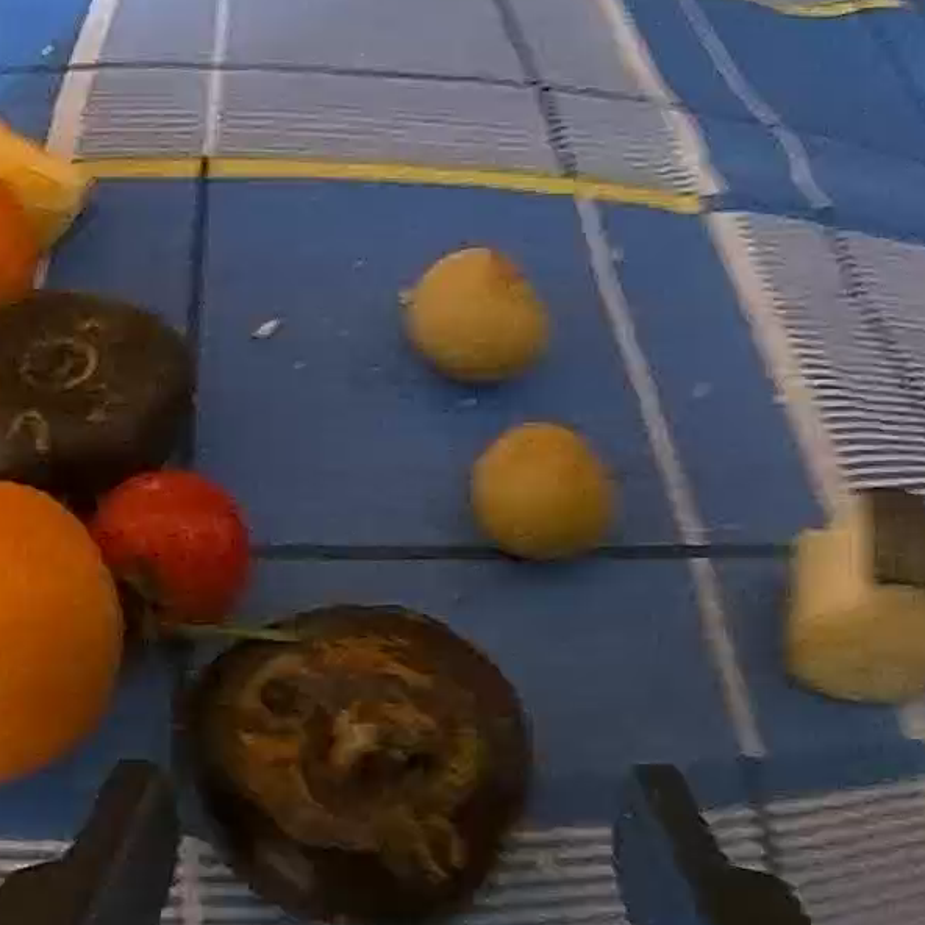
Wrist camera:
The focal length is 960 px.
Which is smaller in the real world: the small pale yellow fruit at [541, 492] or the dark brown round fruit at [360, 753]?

The small pale yellow fruit

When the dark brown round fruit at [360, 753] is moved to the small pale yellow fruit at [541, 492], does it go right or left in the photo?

Right

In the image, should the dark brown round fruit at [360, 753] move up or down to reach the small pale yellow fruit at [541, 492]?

Up

